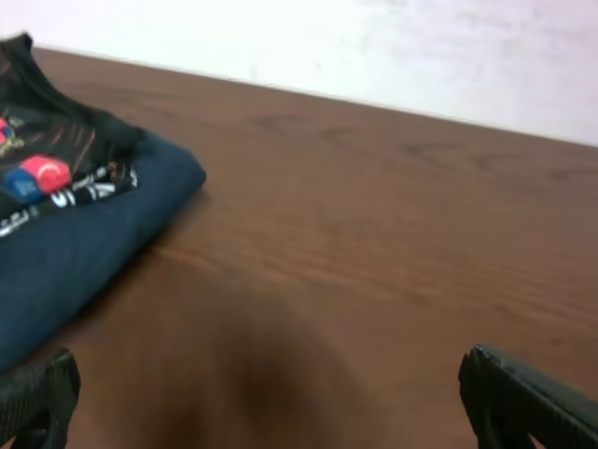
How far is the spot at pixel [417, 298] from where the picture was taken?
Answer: 36.6 centimeters.
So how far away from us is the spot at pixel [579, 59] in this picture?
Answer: 55.6 centimeters.
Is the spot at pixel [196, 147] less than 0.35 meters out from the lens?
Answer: No.
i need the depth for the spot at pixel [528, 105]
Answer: 60.3 centimeters.
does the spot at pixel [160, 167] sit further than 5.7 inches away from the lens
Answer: Yes.
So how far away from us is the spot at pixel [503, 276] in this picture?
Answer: 40.7 centimeters.
